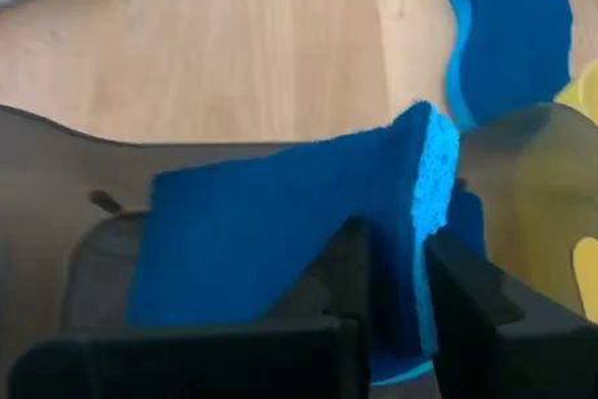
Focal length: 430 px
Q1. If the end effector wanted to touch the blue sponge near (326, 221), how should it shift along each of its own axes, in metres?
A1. left: 0.018 metres, up: 0.004 metres, forward: 0.002 metres

